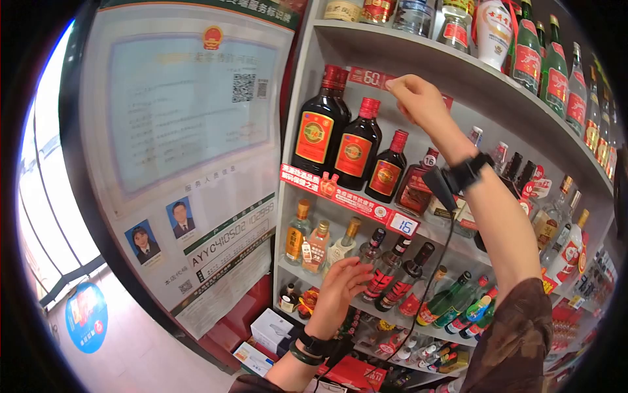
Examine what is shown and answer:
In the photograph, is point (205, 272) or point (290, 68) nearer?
point (205, 272)

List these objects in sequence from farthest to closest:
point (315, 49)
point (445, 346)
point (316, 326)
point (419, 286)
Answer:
point (445, 346)
point (419, 286)
point (315, 49)
point (316, 326)

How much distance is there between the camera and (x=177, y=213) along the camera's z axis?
264 mm

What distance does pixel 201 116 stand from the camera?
249mm

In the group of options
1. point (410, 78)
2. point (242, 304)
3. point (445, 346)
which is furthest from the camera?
point (242, 304)

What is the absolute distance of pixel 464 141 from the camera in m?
0.20

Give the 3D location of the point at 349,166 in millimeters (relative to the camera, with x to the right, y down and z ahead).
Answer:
(54, -66, 430)

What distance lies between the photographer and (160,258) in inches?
9.52

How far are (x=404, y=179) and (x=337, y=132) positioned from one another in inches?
6.94

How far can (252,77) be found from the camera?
304 millimetres

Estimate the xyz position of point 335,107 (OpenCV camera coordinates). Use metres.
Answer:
(0.022, -0.194, 0.405)

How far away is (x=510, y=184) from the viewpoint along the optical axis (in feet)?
0.94

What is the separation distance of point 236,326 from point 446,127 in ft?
3.83

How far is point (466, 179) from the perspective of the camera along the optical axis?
0.689 feet

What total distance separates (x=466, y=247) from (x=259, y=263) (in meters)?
0.64

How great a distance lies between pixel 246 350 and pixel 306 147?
98.6cm

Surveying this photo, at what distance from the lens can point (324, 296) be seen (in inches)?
13.17

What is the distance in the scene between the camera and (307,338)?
30.0 cm

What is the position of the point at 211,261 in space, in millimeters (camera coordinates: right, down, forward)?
(-244, 139, 370)

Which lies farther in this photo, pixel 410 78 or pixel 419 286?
pixel 419 286

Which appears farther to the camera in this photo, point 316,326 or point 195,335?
point 195,335

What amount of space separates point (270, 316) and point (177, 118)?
0.89 m

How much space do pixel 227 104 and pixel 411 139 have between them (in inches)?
20.99
